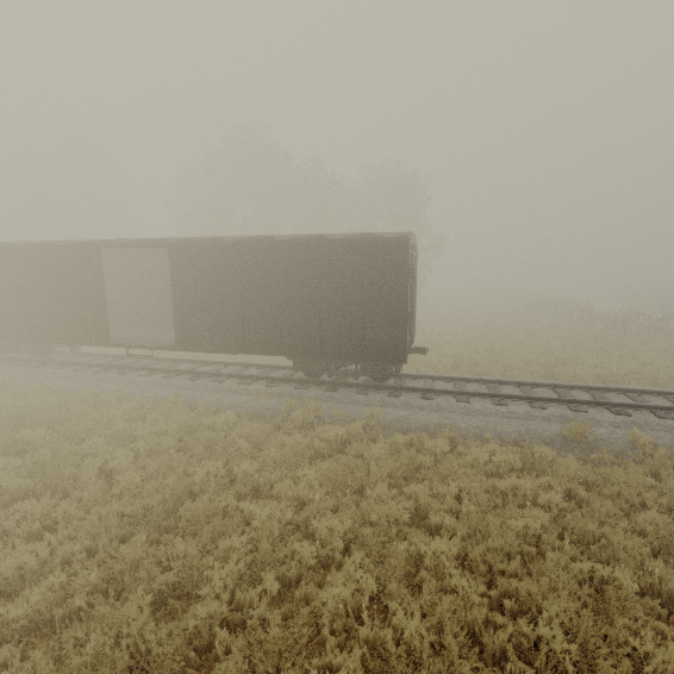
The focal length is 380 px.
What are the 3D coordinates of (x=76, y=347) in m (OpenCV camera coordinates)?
(-11.85, 0.46, 17.67)

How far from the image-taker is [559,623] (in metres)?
4.45

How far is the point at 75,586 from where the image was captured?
5.15 meters

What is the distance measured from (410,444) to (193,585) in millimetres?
5902

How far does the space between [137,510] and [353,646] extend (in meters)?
4.68

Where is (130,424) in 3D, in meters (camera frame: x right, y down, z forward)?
(-5.58, 2.37, 10.44)

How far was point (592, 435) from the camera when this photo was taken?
347 inches

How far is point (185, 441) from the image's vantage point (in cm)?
1013

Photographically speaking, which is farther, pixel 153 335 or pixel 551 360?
pixel 551 360

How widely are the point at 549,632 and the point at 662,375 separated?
51.5 ft

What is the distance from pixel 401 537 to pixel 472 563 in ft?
3.71

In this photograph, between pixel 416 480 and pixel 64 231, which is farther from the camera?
pixel 64 231

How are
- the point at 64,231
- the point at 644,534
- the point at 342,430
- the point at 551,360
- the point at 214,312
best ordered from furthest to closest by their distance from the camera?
1. the point at 64,231
2. the point at 551,360
3. the point at 214,312
4. the point at 342,430
5. the point at 644,534

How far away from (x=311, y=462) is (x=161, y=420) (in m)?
4.76

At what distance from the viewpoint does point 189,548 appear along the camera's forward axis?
541 centimetres

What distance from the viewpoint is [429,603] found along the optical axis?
4.85 metres

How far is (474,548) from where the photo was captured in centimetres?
555

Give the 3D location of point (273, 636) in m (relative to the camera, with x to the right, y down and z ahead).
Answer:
(-0.68, 3.23, 4.12)

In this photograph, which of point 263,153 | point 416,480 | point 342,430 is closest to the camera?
point 416,480

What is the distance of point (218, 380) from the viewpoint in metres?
13.5

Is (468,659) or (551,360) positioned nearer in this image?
(468,659)

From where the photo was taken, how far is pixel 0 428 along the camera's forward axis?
416 inches
